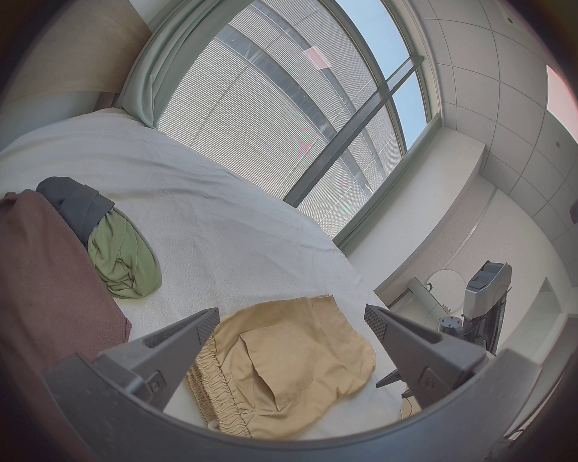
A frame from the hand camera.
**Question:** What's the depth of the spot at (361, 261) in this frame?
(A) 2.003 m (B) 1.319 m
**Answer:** (A) 2.003 m

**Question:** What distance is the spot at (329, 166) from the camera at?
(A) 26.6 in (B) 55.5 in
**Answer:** (B) 55.5 in

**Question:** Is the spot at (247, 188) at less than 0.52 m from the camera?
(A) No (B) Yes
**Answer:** (A) No

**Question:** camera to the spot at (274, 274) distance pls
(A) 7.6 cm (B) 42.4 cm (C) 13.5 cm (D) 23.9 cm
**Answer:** (B) 42.4 cm

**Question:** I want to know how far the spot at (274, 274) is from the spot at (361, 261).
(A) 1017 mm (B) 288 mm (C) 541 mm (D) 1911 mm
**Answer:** (D) 1911 mm

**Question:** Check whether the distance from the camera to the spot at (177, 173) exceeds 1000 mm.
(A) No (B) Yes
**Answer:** (A) No

